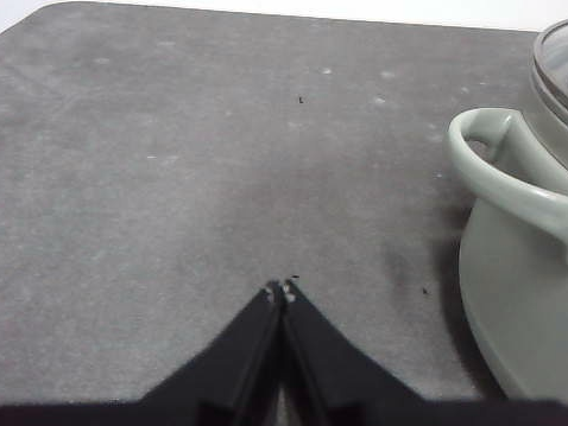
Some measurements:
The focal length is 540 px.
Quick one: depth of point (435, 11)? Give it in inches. about 28.7 in
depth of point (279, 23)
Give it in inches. about 27.4 in
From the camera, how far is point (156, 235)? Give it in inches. about 13.0 in
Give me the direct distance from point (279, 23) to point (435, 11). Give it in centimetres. about 21.6 cm
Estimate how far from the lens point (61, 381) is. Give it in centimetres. about 24.7 cm
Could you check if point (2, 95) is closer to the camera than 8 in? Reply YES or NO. NO
